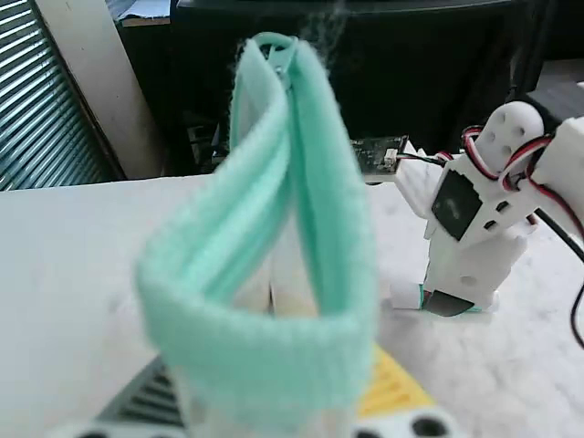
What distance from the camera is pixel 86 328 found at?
13.29 inches

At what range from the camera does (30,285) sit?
38.3 centimetres

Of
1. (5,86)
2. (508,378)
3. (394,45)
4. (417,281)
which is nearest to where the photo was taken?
(508,378)

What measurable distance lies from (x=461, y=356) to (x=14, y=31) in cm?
107.5

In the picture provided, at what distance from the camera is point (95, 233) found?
44.3 centimetres

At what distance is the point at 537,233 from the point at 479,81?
0.778 ft

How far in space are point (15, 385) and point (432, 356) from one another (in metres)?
0.30

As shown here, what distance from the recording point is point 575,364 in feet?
0.94

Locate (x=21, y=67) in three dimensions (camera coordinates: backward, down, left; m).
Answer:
(-0.914, -0.335, 0.603)

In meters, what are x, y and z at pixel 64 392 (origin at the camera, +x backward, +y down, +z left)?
(-0.291, 0.123, 0.161)

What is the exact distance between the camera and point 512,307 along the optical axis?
12.99 inches

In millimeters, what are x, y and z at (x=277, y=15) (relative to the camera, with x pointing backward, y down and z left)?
(-469, -231, 17)

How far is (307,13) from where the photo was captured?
459mm

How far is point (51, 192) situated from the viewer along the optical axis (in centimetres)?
51.8

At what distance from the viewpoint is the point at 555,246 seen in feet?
1.26

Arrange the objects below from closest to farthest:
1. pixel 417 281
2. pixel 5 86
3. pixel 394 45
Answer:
pixel 417 281 → pixel 394 45 → pixel 5 86

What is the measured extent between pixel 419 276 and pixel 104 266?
11.60 inches

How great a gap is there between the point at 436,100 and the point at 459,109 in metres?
0.05

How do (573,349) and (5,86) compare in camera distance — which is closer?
(573,349)

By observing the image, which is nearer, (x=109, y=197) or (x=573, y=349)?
(x=573, y=349)

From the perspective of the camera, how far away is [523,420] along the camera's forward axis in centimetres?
25.8

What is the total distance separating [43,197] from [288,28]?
0.36 m
